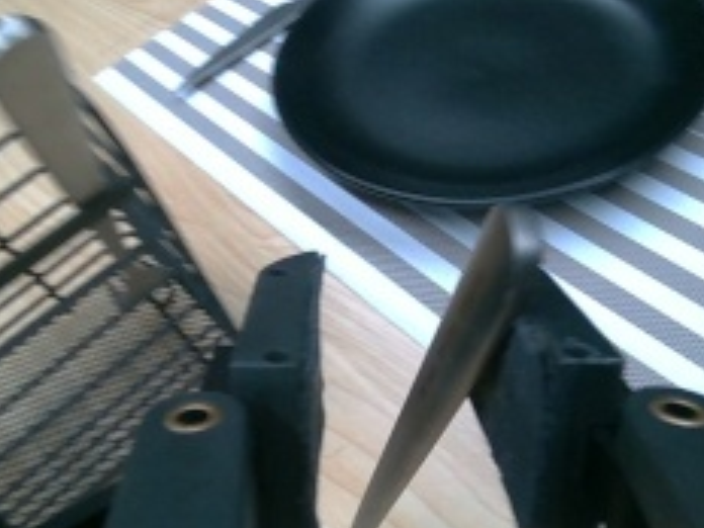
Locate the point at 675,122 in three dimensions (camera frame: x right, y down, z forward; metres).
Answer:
(0.135, -0.059, 0.276)

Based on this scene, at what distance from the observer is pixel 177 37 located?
420 mm

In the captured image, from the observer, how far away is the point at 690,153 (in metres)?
0.294

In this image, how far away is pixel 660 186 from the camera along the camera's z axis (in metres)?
0.287

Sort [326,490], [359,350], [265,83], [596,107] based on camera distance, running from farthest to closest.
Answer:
[265,83]
[596,107]
[359,350]
[326,490]

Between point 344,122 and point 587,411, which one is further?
point 344,122

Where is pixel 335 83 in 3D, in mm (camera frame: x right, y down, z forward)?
(-9, -94, 344)

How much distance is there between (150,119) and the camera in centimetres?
37.5

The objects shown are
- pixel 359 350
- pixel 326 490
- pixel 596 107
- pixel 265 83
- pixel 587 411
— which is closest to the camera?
pixel 587 411

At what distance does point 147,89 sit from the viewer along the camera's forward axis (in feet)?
1.293

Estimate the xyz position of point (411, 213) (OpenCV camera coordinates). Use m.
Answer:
(0.027, -0.023, 0.302)

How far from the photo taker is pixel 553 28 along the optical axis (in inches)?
13.55

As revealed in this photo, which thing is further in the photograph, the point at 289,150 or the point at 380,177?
the point at 289,150

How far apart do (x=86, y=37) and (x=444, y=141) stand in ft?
0.898

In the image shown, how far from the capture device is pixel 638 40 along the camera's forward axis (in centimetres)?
32.6

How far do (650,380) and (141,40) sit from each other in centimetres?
36.2

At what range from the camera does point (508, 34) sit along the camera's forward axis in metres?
0.348

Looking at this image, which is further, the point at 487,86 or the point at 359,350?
the point at 487,86

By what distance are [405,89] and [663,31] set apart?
0.128 metres

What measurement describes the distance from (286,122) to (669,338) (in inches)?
7.41

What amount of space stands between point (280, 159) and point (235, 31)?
125mm

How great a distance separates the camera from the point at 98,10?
1.505 feet

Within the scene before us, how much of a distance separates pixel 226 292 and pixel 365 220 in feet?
0.234
